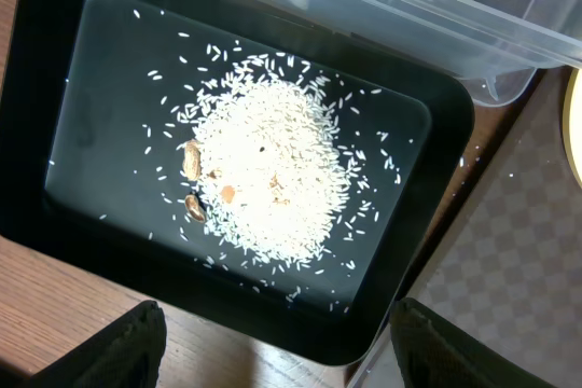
left or right the black tray seen at 47,199 ... left
estimated depth of the black tray seen at 47,199 (cm) ... 26.8
